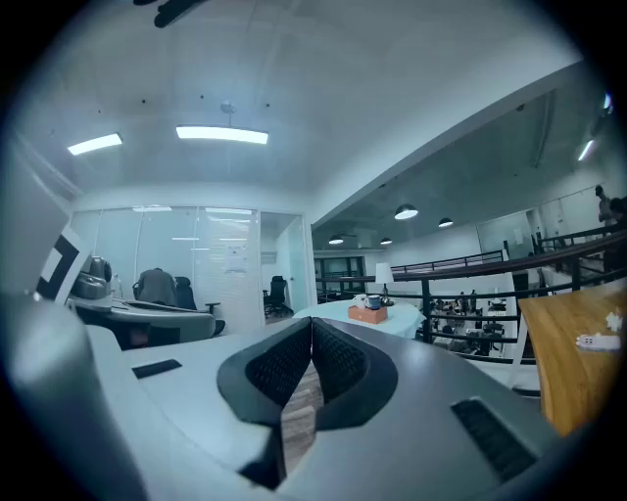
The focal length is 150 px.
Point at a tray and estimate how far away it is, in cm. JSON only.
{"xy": [366, 314], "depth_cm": 86.7}
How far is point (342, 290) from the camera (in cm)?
225.9
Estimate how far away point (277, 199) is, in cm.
277.0
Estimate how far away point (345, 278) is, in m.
2.186
